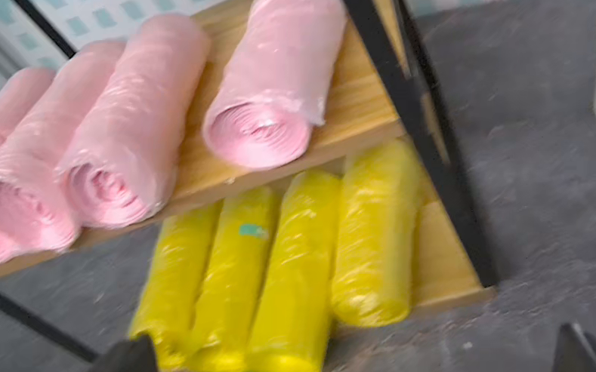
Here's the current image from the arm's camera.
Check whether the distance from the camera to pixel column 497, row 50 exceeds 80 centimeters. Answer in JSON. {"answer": false}
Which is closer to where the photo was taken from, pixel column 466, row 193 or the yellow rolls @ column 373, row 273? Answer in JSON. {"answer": "yellow rolls @ column 373, row 273"}
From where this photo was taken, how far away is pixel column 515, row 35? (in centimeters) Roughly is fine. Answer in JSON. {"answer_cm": 50}
